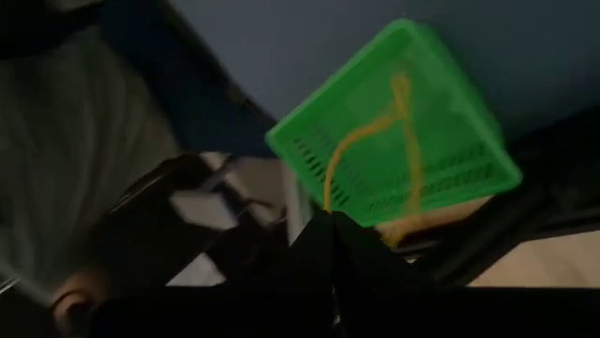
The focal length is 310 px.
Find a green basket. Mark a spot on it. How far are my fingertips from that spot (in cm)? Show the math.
Where the fingertips would meet: at (332, 223), depth ≈ 10.9 cm
Green basket: at (469, 149), depth ≈ 21.9 cm
Ahead = object depth − fingertip depth = 21.9 − 10.9 = 11.0 cm
Right of the fingertips ≈ 11.0 cm
Down from the fingertips ≈ -3.4 cm
Distance = √(ahead² + right² + down²) = √(11.0² + 11.0² + (-3.4)²) = 15.9 cm
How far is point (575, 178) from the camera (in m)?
0.152
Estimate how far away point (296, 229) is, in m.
0.302
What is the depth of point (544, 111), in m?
0.190
